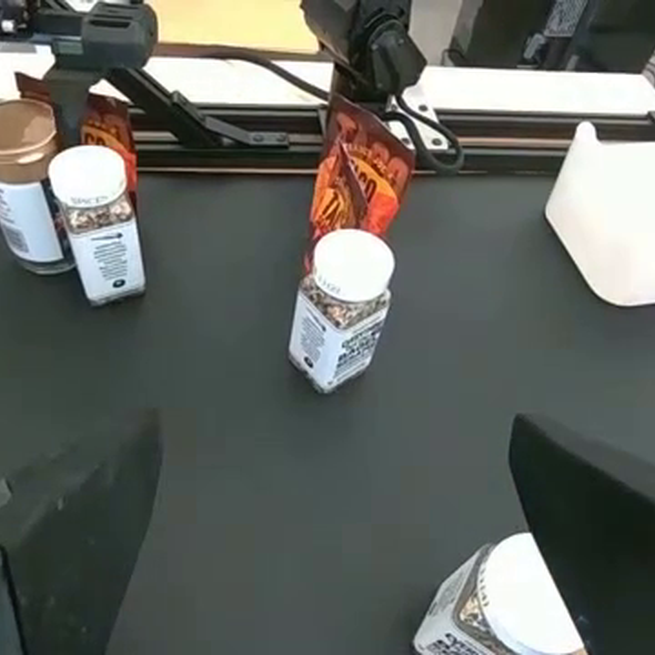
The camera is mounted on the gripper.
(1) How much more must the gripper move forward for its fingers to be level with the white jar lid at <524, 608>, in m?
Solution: about 0.078 m
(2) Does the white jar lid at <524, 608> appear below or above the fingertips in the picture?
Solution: below
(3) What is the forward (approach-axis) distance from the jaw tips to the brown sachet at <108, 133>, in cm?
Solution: about 31.3 cm
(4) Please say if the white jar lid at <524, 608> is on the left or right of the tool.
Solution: right
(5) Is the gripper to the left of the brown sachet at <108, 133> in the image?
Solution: no
